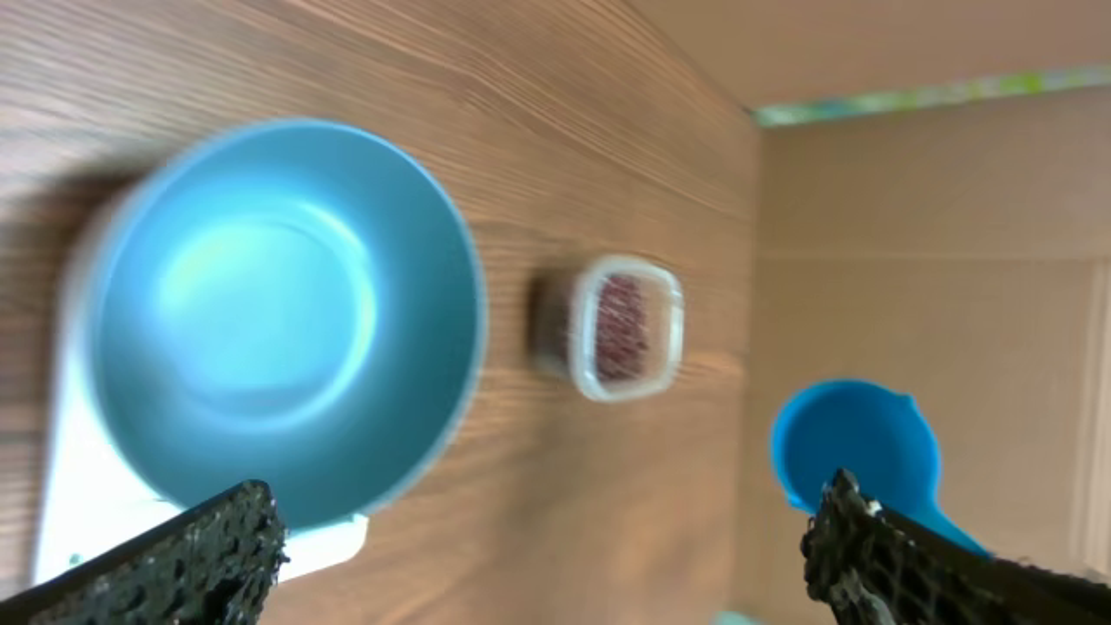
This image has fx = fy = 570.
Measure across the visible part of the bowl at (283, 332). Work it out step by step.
Physical size ≈ 16.4 cm
Edge pixels: (88, 278), (479, 361)
Size in pixels = √((479 - 88)² + (361 - 278)²) = 400 px
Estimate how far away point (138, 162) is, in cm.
25.8
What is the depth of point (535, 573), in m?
0.51
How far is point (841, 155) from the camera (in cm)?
84.3
